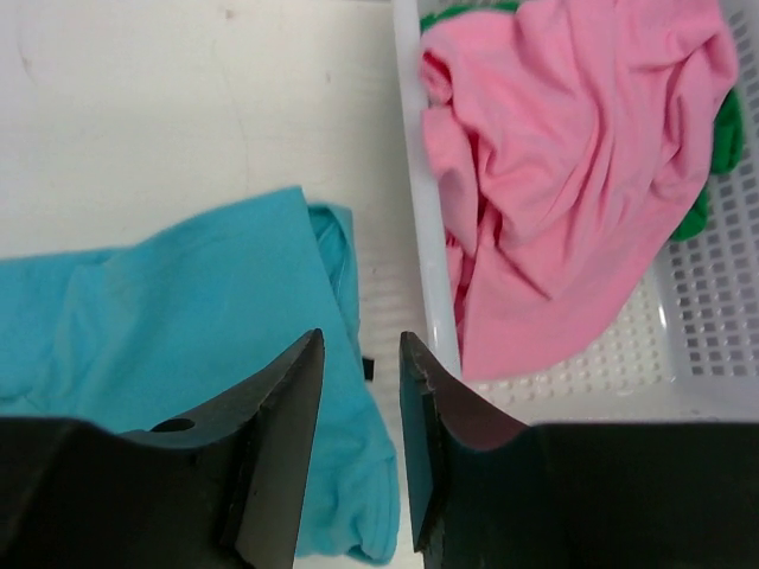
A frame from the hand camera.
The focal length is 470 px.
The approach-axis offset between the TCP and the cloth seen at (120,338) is 6.4 centimetres.
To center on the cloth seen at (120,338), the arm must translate left.
